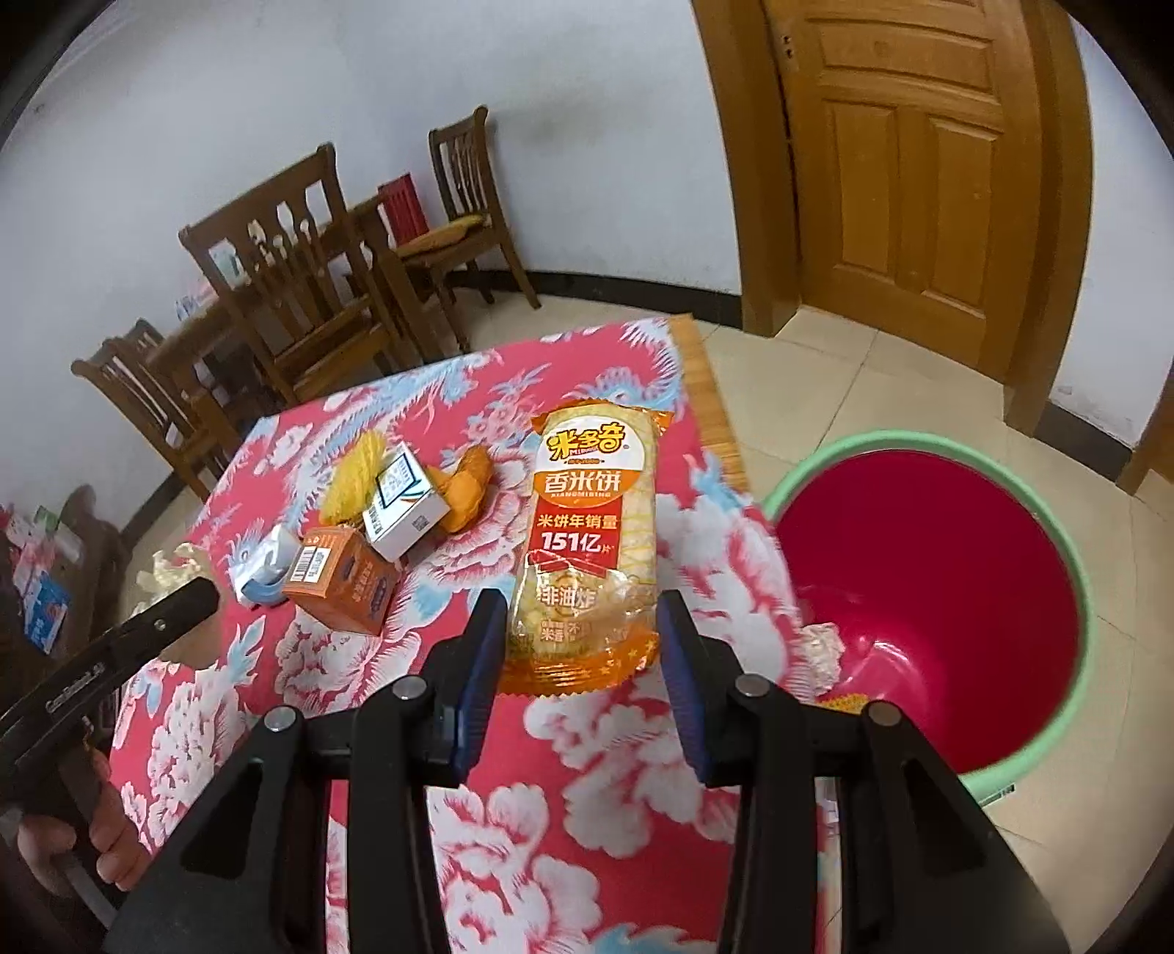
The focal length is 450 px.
Would the orange rice-cracker packet at column 585, row 594 make it through a 20mm-wide passage? Yes or no?
no

